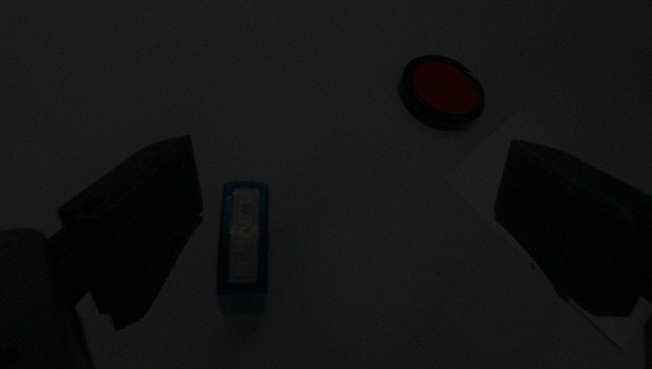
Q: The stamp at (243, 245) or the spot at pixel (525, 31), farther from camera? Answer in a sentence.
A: From the camera's viewpoint, the farther of the stamp at (243, 245) and the spot at pixel (525, 31) is the spot at pixel (525, 31).
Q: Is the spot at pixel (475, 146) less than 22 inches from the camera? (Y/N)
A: Y
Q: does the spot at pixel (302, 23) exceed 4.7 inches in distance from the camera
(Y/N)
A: Y
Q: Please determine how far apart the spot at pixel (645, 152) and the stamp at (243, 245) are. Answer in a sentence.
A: Measured point to point, the spot at pixel (645, 152) and the stamp at (243, 245) are 14.0 inches apart.
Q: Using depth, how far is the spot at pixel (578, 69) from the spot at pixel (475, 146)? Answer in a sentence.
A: From the spot at pixel (578, 69) to the spot at pixel (475, 146) it is 7.1 inches.
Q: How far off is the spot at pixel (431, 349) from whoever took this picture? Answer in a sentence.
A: Judging by eye, the spot at pixel (431, 349) is 7.0 inches from the camera.
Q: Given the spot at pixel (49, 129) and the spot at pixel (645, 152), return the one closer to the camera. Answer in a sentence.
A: Between the spot at pixel (49, 129) and the spot at pixel (645, 152), the one more in the foreground is the spot at pixel (49, 129).
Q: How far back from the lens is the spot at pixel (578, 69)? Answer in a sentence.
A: The depth at the spot at pixel (578, 69) is 13.0 inches.
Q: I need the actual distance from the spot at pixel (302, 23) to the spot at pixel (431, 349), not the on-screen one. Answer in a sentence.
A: A straight line from the spot at pixel (302, 23) to the spot at pixel (431, 349) would be 10.1 inches long.
